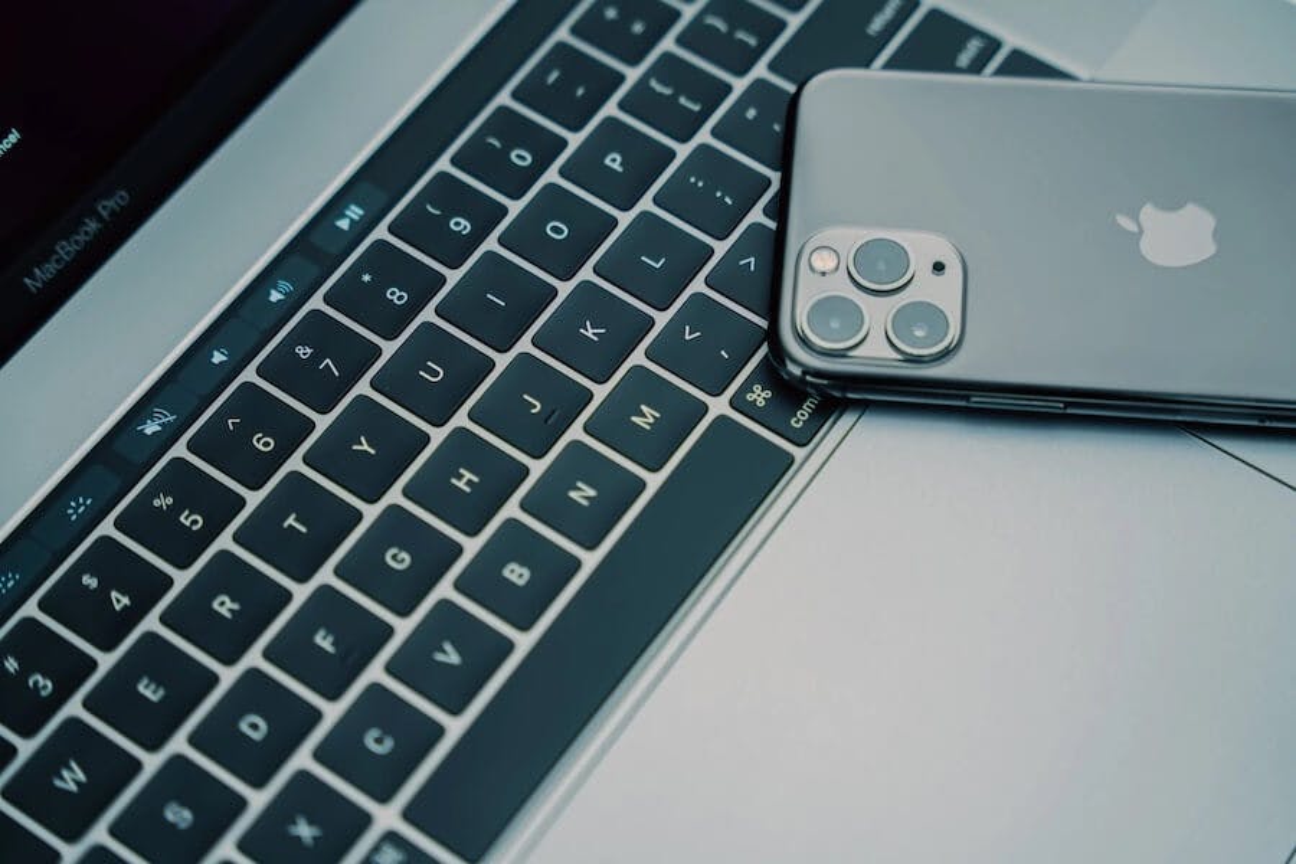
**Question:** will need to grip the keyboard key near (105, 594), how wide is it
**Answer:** 1.5 cm.

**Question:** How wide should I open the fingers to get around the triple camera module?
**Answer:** 2.7 cm.

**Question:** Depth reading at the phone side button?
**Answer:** 34.3 cm.

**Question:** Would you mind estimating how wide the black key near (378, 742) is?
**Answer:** 1.7 cm.

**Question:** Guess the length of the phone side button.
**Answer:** 1.6 cm.

